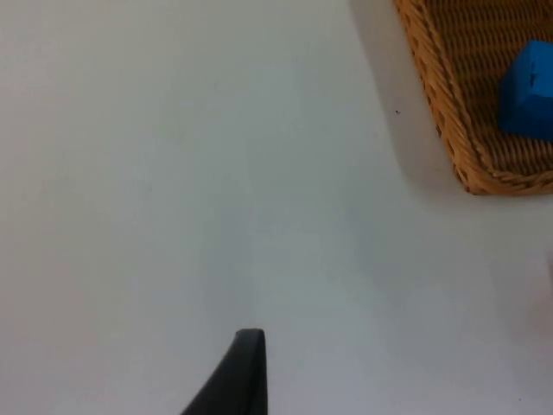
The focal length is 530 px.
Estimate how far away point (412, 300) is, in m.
0.38
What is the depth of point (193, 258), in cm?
38.3
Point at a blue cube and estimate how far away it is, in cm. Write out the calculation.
Location: (526, 92)
Opposite edges: (525, 44), (525, 137)
Size in the image = 137 − 44 = 93 px
Actual size ≈ 7.0 cm
Depth = focal length × actual size ÷ size in the image = 530 × 7.0 ÷ 93 = 39.9 cm
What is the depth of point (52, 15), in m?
0.46
